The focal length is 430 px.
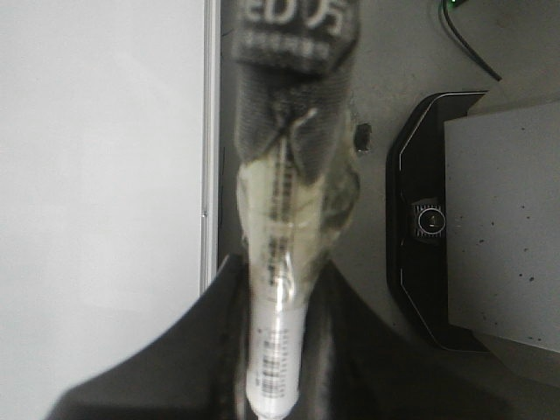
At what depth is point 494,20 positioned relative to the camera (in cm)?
103.4

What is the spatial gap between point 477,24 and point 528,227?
639mm

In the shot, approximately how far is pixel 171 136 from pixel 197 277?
0.392ft

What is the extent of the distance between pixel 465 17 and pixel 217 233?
948 millimetres

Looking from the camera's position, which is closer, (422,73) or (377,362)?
(377,362)

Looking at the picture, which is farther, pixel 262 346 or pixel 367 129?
pixel 367 129

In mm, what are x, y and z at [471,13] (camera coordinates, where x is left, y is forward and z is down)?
(-459, 1043, -427)

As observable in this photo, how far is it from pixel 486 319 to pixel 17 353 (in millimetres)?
656

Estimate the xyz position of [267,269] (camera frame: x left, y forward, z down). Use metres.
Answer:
(0.003, 0.092, 0.017)

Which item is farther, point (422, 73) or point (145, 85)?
point (422, 73)

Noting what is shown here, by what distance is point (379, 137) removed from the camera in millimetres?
1027

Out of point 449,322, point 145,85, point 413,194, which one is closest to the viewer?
point 145,85

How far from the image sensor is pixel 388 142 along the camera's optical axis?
1.023m

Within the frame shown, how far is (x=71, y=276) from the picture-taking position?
0.279 meters

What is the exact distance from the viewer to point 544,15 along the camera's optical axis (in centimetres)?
102.0

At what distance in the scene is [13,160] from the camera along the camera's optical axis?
0.254 m

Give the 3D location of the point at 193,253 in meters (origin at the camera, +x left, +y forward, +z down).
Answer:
(0.073, 0.361, 0.053)

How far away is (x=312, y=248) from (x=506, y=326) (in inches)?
26.06

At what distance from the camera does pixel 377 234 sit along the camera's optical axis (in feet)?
3.292

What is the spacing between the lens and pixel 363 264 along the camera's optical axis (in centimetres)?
100.4

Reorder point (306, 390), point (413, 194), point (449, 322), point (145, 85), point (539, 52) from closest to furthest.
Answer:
point (306, 390) → point (145, 85) → point (449, 322) → point (413, 194) → point (539, 52)

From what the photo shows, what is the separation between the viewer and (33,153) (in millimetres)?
263

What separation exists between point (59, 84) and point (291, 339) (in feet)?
0.819
